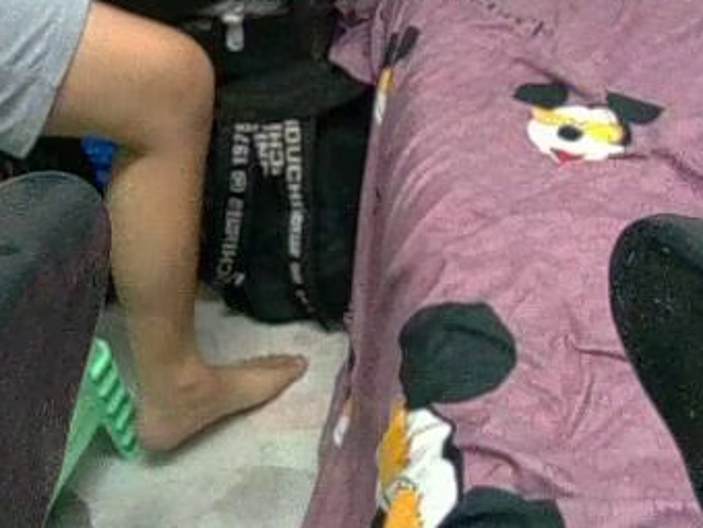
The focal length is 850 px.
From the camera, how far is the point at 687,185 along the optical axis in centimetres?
68.3

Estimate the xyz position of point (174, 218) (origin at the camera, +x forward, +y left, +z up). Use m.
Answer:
(0.916, 0.194, 0.051)

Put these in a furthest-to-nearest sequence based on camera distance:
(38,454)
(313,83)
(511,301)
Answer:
(313,83) → (511,301) → (38,454)

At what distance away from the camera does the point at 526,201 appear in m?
0.70

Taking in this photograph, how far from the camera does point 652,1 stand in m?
0.93

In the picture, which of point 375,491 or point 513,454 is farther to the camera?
point 375,491

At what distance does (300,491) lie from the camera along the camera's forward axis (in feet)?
3.36

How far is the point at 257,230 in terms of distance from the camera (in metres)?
1.18

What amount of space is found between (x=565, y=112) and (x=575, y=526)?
443mm

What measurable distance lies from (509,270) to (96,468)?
2.234 feet

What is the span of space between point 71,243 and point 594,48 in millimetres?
862

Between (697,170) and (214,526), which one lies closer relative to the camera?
(697,170)

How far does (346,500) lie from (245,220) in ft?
1.38

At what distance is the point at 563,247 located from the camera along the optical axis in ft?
2.12

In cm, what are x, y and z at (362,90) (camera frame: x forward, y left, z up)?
(116.1, -1.5, 24.3)

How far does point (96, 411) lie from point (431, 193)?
51.4 cm

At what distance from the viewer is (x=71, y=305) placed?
8.9 centimetres

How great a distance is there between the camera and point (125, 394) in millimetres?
1050

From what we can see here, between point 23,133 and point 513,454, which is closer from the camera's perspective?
point 513,454

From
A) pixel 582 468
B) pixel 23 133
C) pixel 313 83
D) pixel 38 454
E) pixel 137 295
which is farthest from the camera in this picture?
pixel 313 83

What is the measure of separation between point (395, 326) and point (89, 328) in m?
0.58

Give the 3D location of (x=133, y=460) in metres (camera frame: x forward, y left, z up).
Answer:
(1.091, 0.279, -0.248)

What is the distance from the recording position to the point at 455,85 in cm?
86.7
